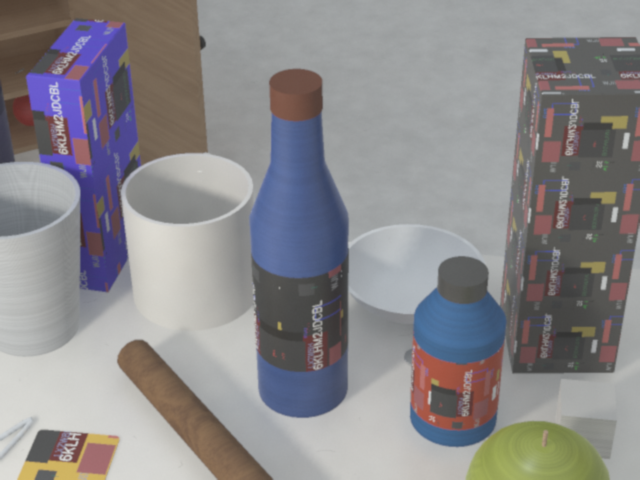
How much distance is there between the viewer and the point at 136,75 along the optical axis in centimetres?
250.8

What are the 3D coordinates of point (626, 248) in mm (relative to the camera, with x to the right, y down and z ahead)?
(191, 5, 793)

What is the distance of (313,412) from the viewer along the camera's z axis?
82.1 centimetres

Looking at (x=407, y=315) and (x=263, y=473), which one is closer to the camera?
(x=263, y=473)

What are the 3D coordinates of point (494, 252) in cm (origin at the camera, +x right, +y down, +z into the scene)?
(32.9, 2.4, 239.6)

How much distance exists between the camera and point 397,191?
8.417ft

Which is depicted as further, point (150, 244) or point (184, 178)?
point (184, 178)

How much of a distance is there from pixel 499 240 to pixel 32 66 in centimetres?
106.1

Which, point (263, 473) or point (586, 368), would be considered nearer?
point (263, 473)

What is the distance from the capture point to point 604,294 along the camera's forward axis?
0.81 metres

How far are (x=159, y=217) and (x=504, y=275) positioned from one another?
0.835ft

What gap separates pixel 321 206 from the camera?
739mm

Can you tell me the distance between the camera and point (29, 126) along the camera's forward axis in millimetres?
2761

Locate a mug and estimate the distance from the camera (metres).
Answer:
[192, 256], 0.857 metres

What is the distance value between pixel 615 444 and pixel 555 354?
75mm

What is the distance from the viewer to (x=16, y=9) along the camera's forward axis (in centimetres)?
262.4

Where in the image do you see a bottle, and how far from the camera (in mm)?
(457, 356), 756 mm

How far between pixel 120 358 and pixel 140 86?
5.672 feet

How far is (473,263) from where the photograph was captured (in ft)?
2.49
